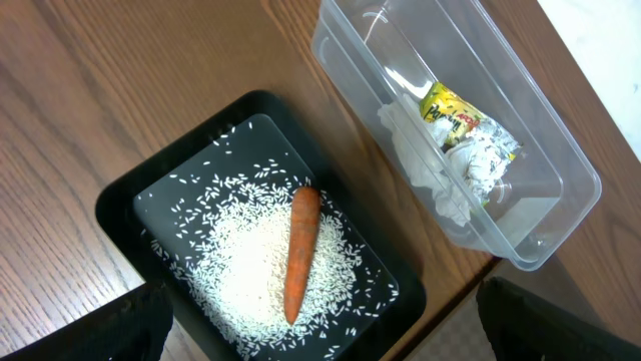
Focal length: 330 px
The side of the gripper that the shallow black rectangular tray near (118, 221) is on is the left.
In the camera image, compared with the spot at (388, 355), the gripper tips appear higher.
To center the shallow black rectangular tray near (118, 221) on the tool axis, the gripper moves 18.1 centimeters left and 8.6 centimeters down.
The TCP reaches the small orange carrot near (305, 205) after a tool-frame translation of 1.5 centimeters left, 8.5 centimeters down and 19.9 centimeters forward.
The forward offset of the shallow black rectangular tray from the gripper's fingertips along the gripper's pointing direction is 17.1 centimeters.
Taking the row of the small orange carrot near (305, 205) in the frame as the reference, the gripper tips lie below it.
